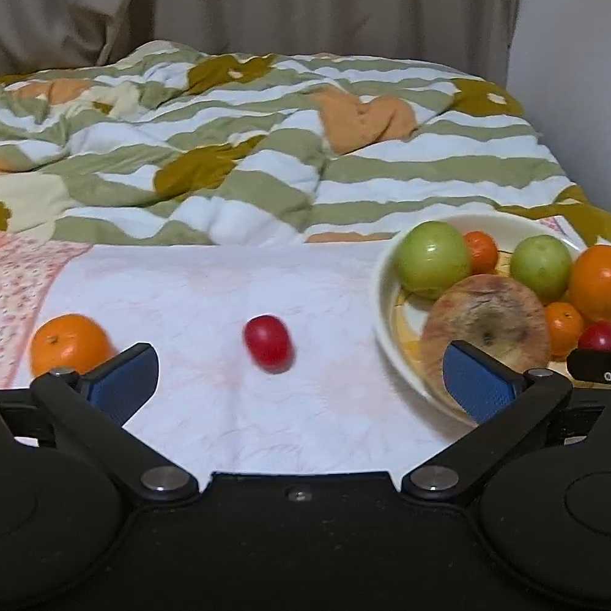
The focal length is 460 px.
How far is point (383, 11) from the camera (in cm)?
127.9
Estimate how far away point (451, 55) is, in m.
1.380
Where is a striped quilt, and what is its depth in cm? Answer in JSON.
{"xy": [172, 144], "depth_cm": 88.0}
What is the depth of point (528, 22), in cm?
107.4
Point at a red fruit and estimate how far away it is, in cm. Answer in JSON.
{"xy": [264, 334], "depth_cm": 28.7}
